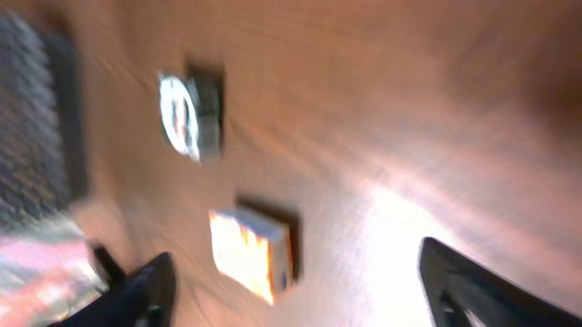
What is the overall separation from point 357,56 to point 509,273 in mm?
130

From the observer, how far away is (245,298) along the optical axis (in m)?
0.289

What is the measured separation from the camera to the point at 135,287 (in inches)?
2.89

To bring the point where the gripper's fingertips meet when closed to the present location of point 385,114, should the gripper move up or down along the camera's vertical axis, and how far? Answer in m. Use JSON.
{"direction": "up", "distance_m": 0.060}

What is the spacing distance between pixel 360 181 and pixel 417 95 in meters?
0.058

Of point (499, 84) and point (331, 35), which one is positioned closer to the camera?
point (499, 84)

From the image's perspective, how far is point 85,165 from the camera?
559mm

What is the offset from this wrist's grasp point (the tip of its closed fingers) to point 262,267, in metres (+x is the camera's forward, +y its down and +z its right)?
(0.117, 0.041, -0.018)

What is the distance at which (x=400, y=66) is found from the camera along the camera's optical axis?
14.9cm

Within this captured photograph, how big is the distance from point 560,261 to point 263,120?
7.09 inches

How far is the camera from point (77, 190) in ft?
1.862

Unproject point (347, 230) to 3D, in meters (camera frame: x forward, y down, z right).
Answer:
(0.191, 0.044, 0.038)

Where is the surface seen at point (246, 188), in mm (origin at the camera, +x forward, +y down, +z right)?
(251, 22, -35)

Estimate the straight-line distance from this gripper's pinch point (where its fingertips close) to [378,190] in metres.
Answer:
0.094

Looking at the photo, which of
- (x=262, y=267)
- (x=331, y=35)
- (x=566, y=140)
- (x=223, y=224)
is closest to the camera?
(x=566, y=140)

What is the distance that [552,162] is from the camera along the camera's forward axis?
0.386ft

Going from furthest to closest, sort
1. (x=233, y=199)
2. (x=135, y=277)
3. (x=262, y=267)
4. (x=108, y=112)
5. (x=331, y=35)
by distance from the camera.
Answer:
(x=108, y=112) → (x=233, y=199) → (x=262, y=267) → (x=331, y=35) → (x=135, y=277)

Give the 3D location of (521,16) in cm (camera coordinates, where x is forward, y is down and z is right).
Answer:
(11.5, -5.7, 9.2)

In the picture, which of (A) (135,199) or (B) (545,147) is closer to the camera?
(B) (545,147)

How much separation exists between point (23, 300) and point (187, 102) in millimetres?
1154

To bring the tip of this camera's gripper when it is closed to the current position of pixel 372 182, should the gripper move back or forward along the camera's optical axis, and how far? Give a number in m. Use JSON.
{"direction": "forward", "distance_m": 0.077}

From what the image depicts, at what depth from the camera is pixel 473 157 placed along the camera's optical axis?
0.136m

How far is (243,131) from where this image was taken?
23.8 centimetres

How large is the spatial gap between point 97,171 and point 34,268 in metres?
0.707

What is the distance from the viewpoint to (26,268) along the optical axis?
91.8 cm

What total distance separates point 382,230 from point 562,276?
0.079 metres

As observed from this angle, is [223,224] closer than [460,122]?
No
